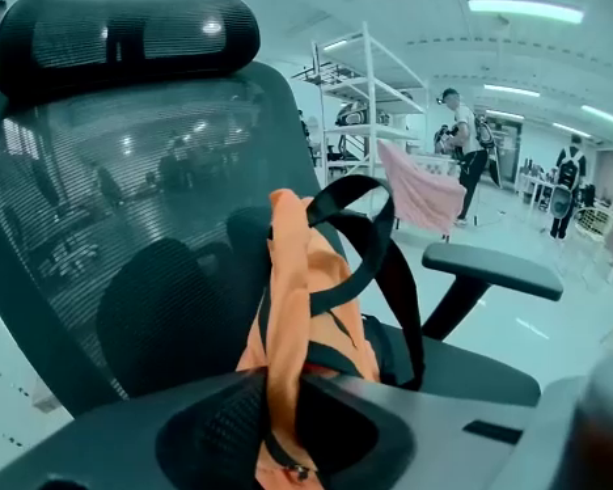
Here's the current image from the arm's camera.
- Is the surface at (127, 261) nearer the camera than the surface at (457, 211) is? Write 1 for yes and 0 for no.
- 1
- what is distance of the surface at (373, 144) to the camera
Use a full sentence.
- Seen from the camera, the surface at (373, 144) lies at a depth of 1.70 m.
- Please tell me the depth of the surface at (136, 155) as seen from the camera. Use a full sentence.
- From the look of it, the surface at (136, 155) is 0.16 m from the camera.
- Who's farther from the camera here, the surface at (223, 235) or the surface at (359, 118)? Use a full sentence.
- As for the surface at (223, 235) and the surface at (359, 118), the farther away is the surface at (359, 118).
- Is the surface at (417, 258) less than 2 m out from the lens? Write 1 for yes and 0 for no.
- 1
- how far is it the surface at (127, 261) to the surface at (136, 155)
Use a full sentence.
- The distance of the surface at (127, 261) from the surface at (136, 155) is about 0.12 m.
